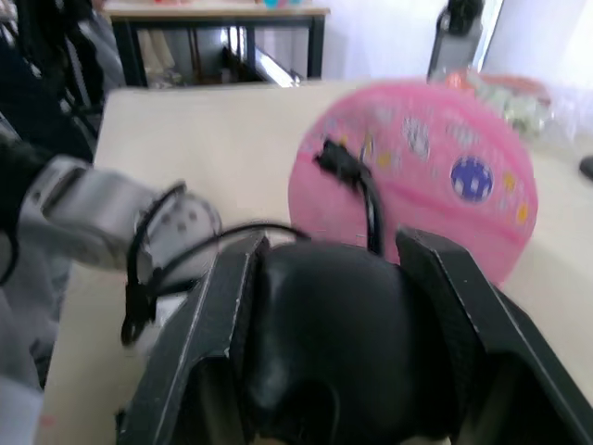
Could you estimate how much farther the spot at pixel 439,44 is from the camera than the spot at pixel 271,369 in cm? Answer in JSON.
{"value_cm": 64.6}
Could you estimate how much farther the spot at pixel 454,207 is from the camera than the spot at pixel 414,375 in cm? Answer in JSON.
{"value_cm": 13.5}
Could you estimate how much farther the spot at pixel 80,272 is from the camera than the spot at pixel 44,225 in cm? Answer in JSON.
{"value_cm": 7.9}
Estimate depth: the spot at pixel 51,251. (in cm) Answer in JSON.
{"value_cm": 25.3}
